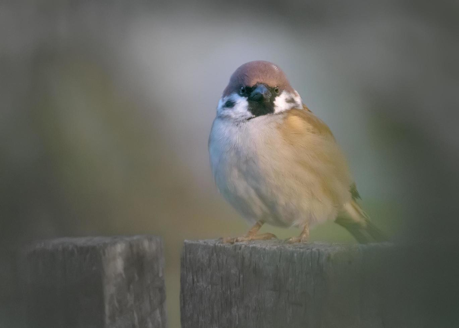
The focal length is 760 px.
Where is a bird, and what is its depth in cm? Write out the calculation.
Location: (281, 159)
Opposite edges: (227, 85), (358, 242)
Size in the image = √((358 − 227)² + (242 − 85)²) = 204 px
Real size ≈ 7.8 cm
Distance from the camera = focal length × real size / size in the image = 760 × 7.8 / 204 = 29.1 cm
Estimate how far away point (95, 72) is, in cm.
36.1
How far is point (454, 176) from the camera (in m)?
0.138
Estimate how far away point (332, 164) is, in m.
0.291
